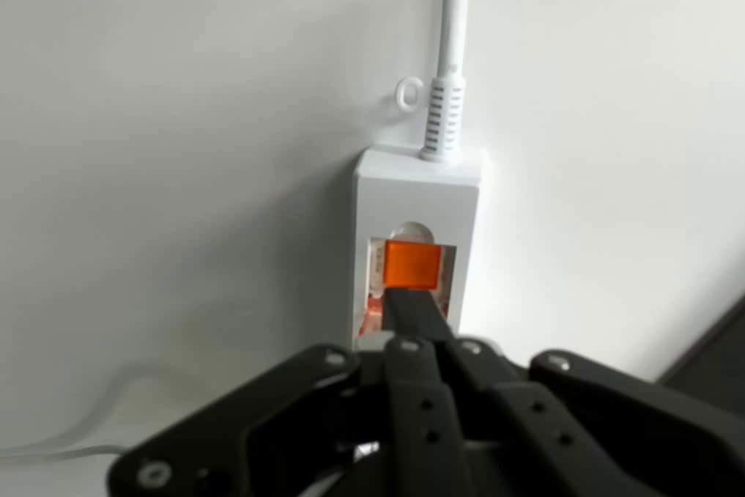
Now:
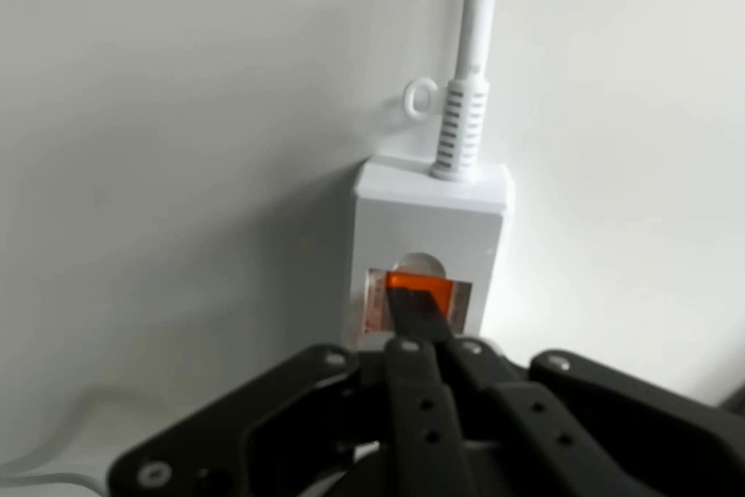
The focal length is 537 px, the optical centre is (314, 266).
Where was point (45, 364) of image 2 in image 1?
[85, 344]
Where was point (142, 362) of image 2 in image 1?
[173, 338]
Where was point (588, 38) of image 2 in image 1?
[547, 38]
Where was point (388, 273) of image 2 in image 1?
[387, 242]
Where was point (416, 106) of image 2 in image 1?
[406, 101]
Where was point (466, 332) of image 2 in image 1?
[454, 294]
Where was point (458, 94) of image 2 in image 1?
[440, 89]
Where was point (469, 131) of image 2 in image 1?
[450, 120]
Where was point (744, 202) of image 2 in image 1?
[688, 173]
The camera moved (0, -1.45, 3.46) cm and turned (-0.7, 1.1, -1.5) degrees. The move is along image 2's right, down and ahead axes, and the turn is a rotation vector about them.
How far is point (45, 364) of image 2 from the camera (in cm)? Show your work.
Match in image 1: (85, 344)
Lens distortion: small
Corrected for the turn = (85, 344) rotated by (0.7, -1.1, 1.5) degrees = (71, 332)
Disparity in y = 332 - 364 = -32 px
Pixels from centre = 332 - 266 = 66 px
Depth = (focal length * move down - pixels from centre * move ahead) / disparity = (537 * (-1.45) - 66 * 3.46) / (-32) = (-778.65 - 228.36) / (-32) = -1007.01 / (-32) = 31.5 cm
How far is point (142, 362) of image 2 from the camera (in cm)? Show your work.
Match in image 1: (173, 338)
Lens distortion: small
Corrected for the turn = (173, 338) rotated by (0.7, -1.1, 1.5) degrees = (160, 328)
Disparity in y = 328 - 362 = -34 px
Pixels from centre = 328 - 266 = 62 px
Depth = (focal length * move down - pixels from centre * move ahead) / disparity = (537 * (-1.45) - 62 * 3.46) / (-34) = (-778.65 - 214.52) / (-34) = -993.17 / (-34) = 29.2 cm
